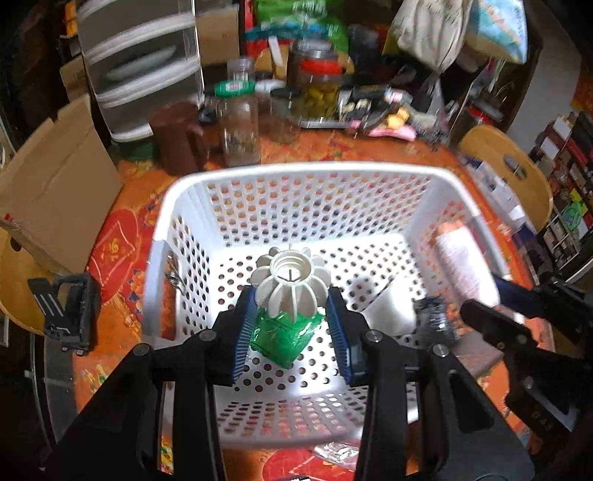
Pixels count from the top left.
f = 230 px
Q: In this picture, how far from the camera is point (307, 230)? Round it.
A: Somewhere near 11in.
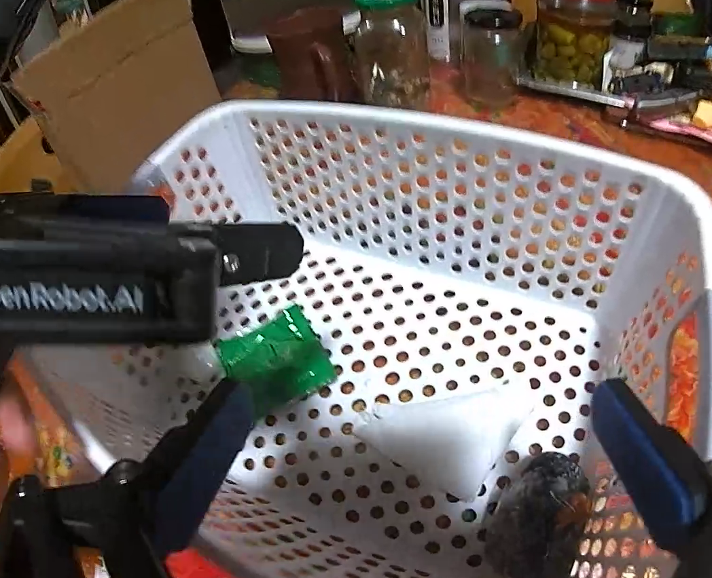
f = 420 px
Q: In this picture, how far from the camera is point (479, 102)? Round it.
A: Somewhere near 16in.
